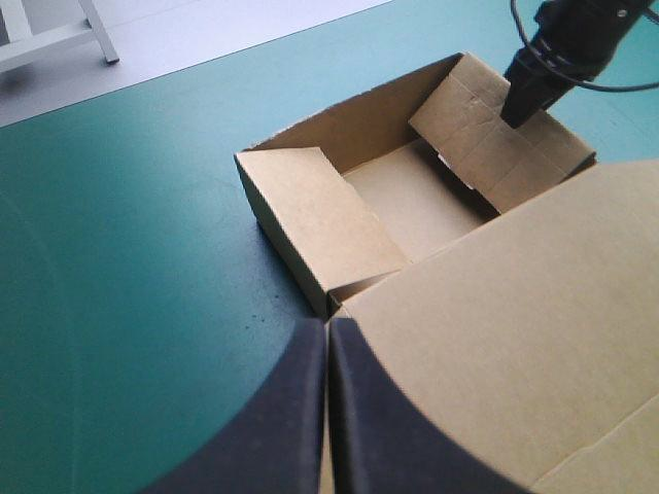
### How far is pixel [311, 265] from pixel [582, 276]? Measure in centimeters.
19.3 centimeters

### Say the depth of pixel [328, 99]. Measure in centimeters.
Pixel [328, 99] sits about 69.0 centimeters away.

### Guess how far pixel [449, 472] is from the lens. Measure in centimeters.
Roughly 6.2 centimeters.

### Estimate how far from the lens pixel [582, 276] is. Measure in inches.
Estimated at 12.7 inches.

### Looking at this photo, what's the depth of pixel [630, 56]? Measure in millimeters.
It's about 695 millimeters away.

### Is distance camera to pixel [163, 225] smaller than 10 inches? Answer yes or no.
No

